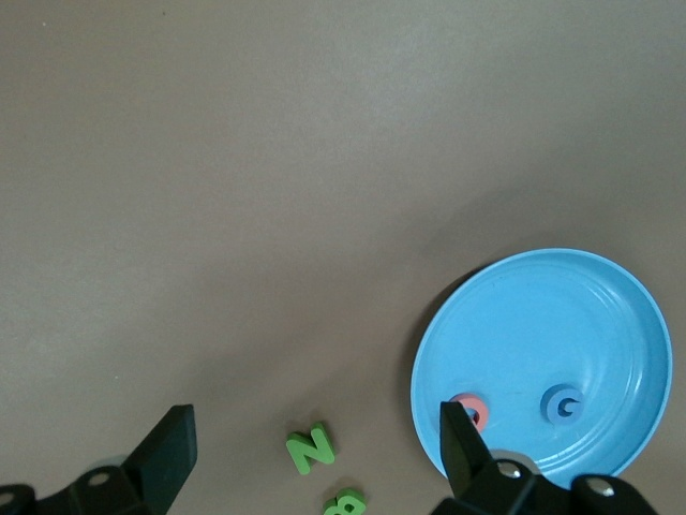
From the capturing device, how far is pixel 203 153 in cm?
28.2

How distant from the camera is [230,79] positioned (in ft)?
0.908

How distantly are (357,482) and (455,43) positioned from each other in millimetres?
335

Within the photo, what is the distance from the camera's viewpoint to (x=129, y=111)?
10.81 inches

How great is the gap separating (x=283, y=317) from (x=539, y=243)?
0.651ft

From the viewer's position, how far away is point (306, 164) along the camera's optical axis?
288 mm

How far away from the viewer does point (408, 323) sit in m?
0.310

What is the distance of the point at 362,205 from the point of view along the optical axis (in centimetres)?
29.5

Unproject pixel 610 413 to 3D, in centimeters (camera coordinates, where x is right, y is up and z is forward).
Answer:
(21.1, -12.3, 32.7)

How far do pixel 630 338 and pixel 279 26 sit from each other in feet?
1.123

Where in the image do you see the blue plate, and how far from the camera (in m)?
(557, 323), 0.316 m

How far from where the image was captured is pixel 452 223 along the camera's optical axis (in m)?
0.302

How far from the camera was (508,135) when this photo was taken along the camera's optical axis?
296 mm

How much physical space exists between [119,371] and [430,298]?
0.234 metres

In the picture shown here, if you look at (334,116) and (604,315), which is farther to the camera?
(604,315)

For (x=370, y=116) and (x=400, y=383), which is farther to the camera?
(x=400, y=383)

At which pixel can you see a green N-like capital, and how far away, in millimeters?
(312,446), 309 millimeters

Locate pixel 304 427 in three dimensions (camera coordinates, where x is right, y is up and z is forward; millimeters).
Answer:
(-31, -129, 316)

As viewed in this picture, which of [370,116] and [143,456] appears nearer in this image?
[143,456]
